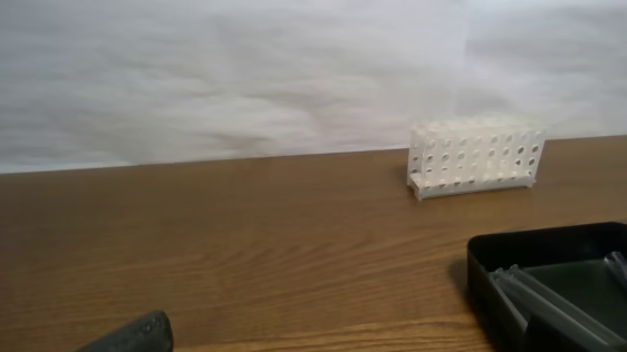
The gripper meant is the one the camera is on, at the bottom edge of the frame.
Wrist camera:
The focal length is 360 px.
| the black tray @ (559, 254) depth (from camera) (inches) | 14.5 |
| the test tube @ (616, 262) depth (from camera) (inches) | 14.3 |
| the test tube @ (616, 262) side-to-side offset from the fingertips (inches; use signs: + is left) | -10.2 |
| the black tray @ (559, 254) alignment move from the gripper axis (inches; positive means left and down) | [-8.0, 5.5] |
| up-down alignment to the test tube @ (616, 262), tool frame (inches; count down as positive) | 5.6 |
